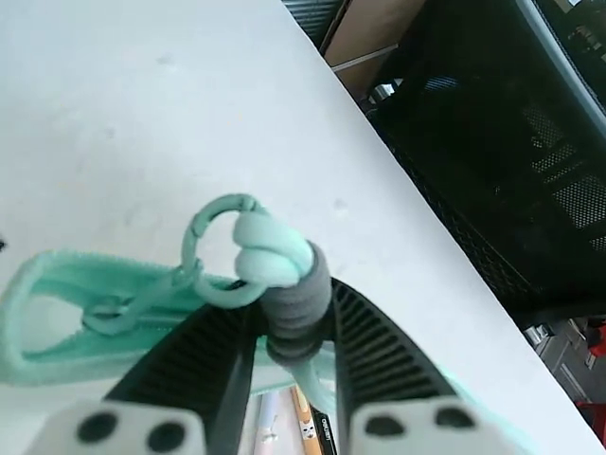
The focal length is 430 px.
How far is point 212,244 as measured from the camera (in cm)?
32.4

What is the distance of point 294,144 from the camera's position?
404mm

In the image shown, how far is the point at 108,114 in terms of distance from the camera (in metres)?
0.331

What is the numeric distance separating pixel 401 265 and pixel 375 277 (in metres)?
0.035

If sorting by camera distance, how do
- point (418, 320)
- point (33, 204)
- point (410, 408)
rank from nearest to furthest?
1. point (410, 408)
2. point (33, 204)
3. point (418, 320)

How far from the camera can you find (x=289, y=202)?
37.7 cm

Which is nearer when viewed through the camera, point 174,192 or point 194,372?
point 194,372

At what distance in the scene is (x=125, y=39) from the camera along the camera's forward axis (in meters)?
0.362

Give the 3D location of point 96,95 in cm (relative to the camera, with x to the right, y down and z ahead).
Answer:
(-16.7, -10.3, 33.2)

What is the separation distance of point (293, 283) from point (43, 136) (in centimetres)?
27.7

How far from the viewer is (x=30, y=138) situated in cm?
29.8

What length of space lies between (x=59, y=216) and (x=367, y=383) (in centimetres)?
26.9

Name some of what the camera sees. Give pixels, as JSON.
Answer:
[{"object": "mint ring", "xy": [222, 246]}, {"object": "black crate", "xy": [530, 124]}]

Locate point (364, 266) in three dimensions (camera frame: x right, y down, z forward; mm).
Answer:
(48, 35, 388)

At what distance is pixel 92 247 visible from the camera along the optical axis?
11.42 inches

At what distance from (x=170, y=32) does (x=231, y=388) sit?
376mm

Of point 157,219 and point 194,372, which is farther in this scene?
point 157,219

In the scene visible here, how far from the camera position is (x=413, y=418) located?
79mm
